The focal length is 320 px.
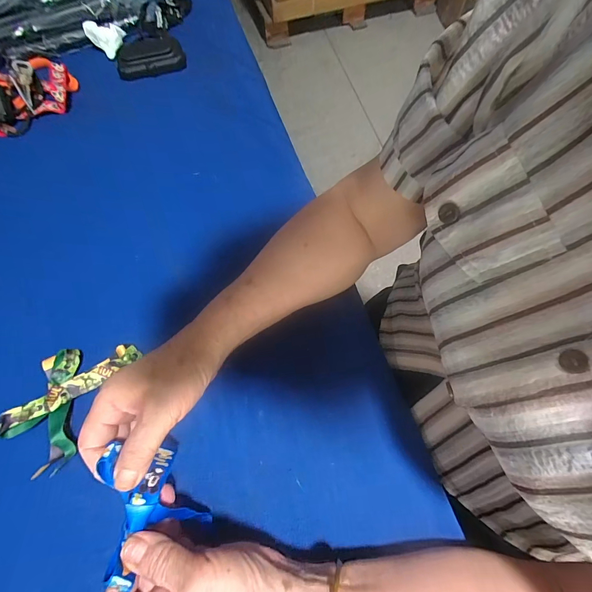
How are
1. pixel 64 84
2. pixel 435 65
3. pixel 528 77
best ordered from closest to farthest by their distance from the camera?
pixel 528 77 < pixel 435 65 < pixel 64 84

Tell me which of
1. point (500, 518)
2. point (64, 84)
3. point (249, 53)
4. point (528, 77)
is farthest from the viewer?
point (249, 53)

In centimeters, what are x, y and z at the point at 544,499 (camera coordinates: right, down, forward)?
(13.2, 10.8, 16.9)

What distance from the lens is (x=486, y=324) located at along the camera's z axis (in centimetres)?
19.9

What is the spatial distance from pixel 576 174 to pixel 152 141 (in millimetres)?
516

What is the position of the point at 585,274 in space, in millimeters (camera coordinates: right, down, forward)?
(150, -11, 166)

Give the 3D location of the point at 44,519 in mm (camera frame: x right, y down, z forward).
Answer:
(-241, 214, 307)

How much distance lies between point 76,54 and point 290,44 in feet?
6.109

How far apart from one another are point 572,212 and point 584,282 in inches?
1.45

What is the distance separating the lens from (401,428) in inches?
13.02

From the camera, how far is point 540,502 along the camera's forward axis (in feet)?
0.565

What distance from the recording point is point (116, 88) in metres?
0.529

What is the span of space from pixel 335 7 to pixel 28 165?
2.122 metres

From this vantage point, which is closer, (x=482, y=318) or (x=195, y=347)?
(x=482, y=318)

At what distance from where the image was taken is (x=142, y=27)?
568 mm

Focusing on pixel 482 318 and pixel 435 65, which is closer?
pixel 482 318

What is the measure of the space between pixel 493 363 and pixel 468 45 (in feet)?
0.622

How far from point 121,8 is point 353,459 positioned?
0.794 meters

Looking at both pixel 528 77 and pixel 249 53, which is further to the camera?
pixel 249 53

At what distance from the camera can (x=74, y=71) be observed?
1.748 feet

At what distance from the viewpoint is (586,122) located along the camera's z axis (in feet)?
0.505

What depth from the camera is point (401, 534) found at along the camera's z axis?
28.4 centimetres

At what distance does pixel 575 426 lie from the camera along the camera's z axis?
16.3cm
